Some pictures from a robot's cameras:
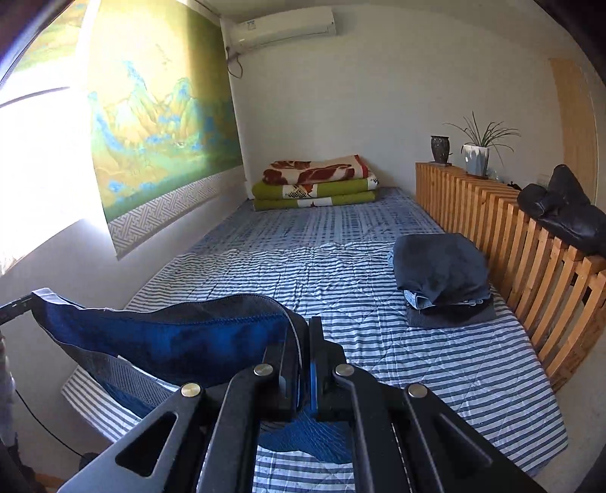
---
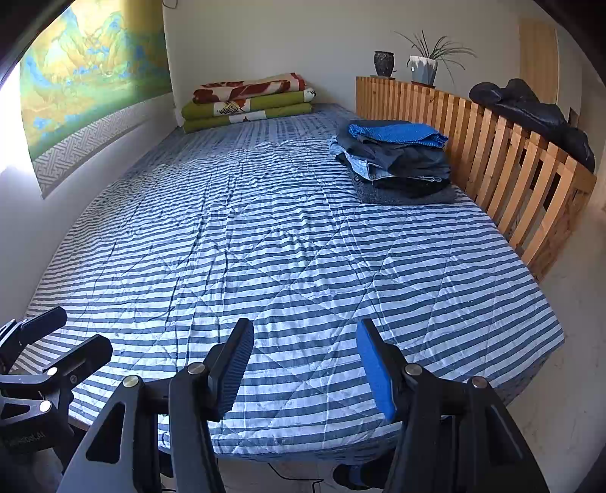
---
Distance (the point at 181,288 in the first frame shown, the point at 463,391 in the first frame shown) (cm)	97.0
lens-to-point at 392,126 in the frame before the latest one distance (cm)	157.6
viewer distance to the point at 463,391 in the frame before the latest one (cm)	33.0
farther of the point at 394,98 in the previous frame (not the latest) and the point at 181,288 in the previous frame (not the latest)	point at 394,98 in the previous frame (not the latest)
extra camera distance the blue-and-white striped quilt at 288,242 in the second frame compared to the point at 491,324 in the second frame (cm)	14.7
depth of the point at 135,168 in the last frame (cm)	91.9
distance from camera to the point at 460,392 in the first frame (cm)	33.0
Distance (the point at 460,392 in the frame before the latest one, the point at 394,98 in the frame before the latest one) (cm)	199.2
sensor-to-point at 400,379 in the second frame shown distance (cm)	7.6
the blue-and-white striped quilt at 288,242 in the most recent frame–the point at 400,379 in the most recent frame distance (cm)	35.2
